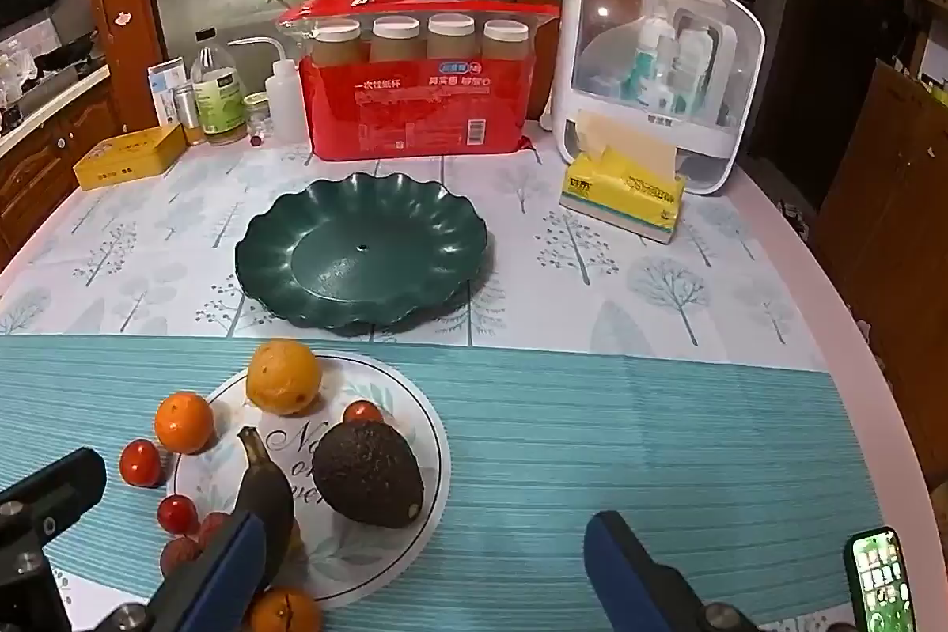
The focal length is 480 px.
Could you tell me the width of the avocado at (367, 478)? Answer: About 6.3 centimeters, judging by the image.
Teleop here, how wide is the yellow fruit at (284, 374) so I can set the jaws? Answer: About 5.3 centimeters, judging by the image.
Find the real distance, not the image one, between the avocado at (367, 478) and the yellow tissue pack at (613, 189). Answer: About 41.2 centimeters.
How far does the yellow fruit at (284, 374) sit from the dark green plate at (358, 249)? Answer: Roughly 18.9 centimeters in a straight line.
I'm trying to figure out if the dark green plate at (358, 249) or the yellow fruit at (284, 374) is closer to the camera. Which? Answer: The yellow fruit.
